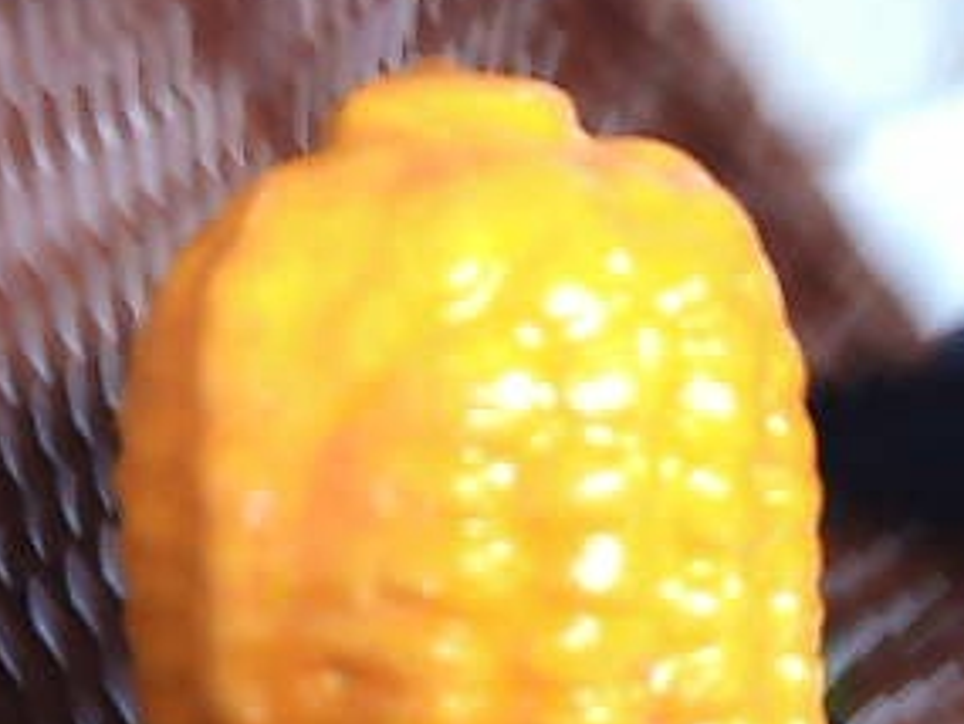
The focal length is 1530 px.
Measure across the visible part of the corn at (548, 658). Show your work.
Actual size ≈ 5.6 cm
Opposite edges: (138, 664), (825, 655)
Size in the image = √((825 - 138)² + (664 - 655)²) = 687 px
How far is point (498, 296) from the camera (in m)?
0.11
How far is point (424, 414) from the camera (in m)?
0.11
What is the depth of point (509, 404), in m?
0.11
